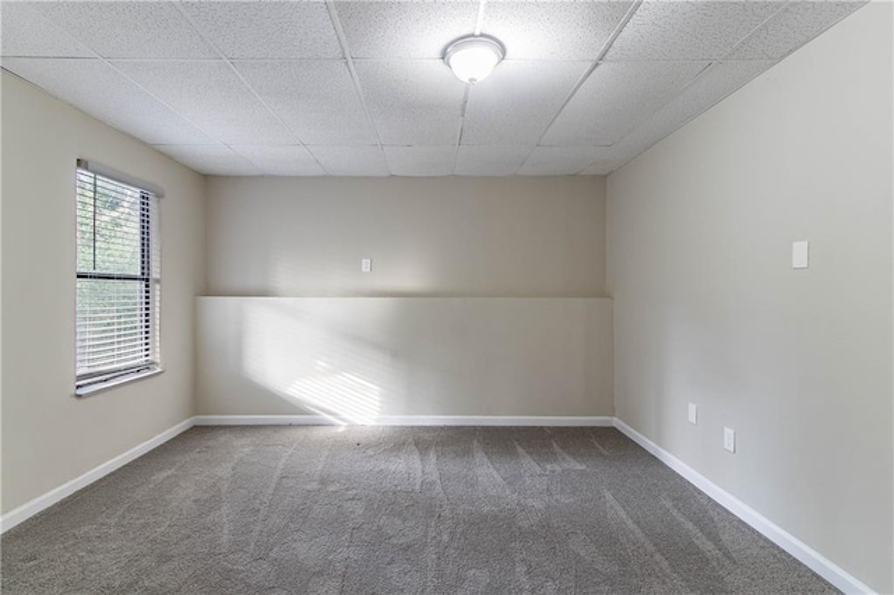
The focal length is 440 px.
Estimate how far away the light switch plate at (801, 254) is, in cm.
198.6
